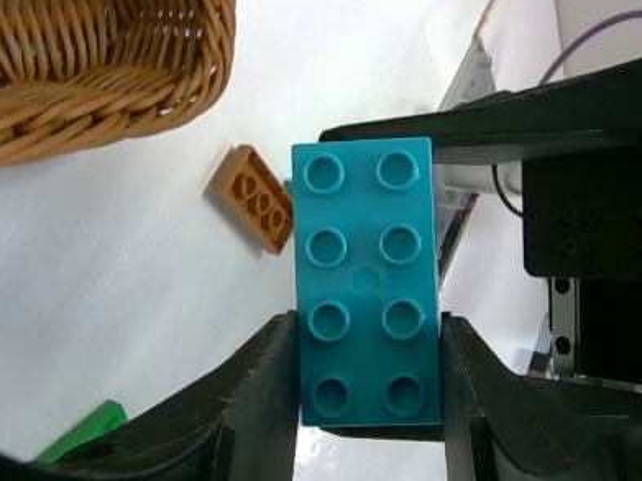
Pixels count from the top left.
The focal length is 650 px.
Which is farther away in this picture, the spot at pixel [309, 460] or the spot at pixel [68, 276]?
=> the spot at pixel [309, 460]
the spot at pixel [565, 89] further than 9cm from cam
Yes or no?
=> yes
How far into the scene is the spot at pixel [181, 79], counting from the camera? [centimetres] A rough figure will do.
=> 25cm
